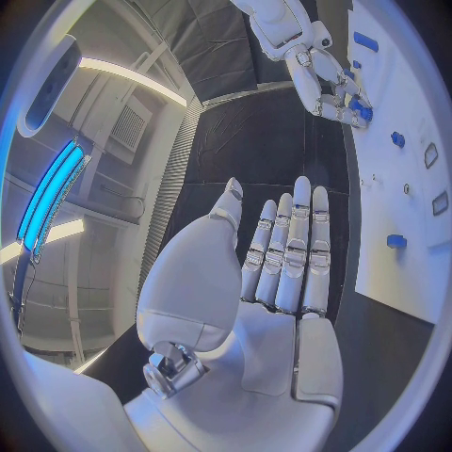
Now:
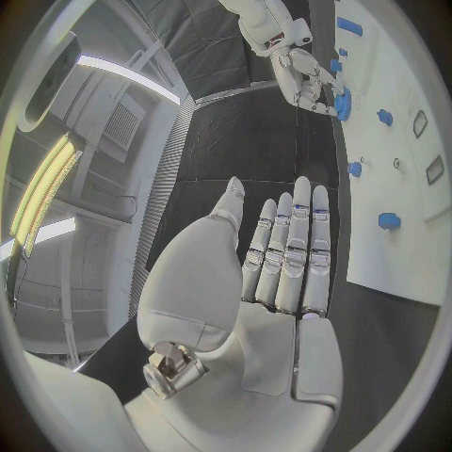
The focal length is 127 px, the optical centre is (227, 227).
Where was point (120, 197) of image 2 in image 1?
[127, 198]
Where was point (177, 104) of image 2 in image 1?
[183, 106]
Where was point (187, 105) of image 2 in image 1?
[194, 107]
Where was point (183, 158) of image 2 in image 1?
[190, 160]
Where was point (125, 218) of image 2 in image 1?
[133, 219]
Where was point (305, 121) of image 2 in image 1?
[312, 124]
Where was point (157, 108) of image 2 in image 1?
[164, 110]
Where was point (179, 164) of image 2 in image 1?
[186, 166]
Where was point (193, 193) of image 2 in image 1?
[201, 196]
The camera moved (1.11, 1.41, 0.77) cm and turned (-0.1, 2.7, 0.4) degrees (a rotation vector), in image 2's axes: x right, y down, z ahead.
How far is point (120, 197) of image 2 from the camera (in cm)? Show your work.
In image 1: (127, 198)
Lens distortion: too large to triangulate
Estimated depth ≈ 168.1 cm
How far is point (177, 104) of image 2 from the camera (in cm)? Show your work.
In image 1: (183, 106)
Lens distortion: too large to triangulate
Estimated depth ≈ 153.7 cm
